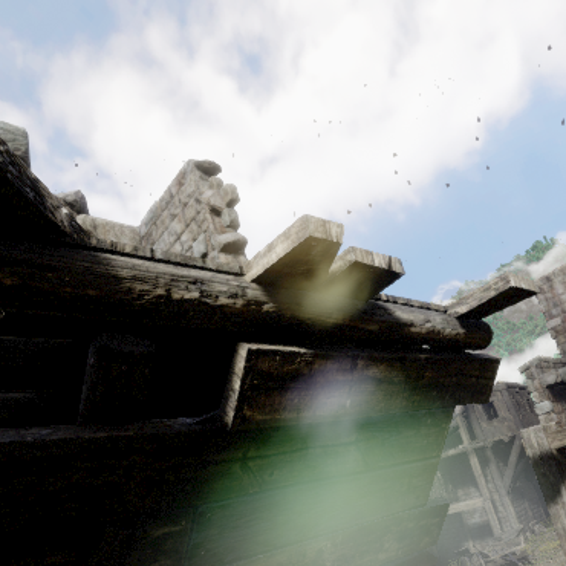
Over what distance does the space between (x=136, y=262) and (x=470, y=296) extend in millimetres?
2610

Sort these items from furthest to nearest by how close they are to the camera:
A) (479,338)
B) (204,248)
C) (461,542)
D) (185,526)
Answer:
(461,542)
(204,248)
(479,338)
(185,526)

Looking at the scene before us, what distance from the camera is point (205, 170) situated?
900 cm

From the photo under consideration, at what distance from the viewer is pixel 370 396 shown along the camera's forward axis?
3.32 meters

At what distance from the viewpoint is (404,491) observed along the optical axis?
4.01m

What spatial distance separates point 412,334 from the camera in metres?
3.51

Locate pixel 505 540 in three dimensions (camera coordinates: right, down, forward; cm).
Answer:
(912, 1056, 1820)

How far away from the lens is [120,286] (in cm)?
223

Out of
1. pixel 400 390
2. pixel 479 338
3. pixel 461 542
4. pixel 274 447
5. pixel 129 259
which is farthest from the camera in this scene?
pixel 461 542

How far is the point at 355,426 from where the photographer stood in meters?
3.42

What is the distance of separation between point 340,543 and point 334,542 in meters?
0.08

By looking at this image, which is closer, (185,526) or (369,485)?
(185,526)

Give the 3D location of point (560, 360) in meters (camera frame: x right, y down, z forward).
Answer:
(10.48, 2.90, 17.29)

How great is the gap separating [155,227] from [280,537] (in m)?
7.57

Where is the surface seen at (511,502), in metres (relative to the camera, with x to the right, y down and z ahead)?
(12.21, 11.71, 23.91)

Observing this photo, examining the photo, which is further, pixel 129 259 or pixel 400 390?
pixel 400 390

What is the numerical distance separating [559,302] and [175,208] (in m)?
18.9

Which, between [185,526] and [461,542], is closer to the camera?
[185,526]

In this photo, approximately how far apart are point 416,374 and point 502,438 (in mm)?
25220

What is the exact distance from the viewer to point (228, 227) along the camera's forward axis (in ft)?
27.2

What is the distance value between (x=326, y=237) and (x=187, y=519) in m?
1.75

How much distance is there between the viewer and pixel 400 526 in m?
4.07

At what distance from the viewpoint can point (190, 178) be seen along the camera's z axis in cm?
893
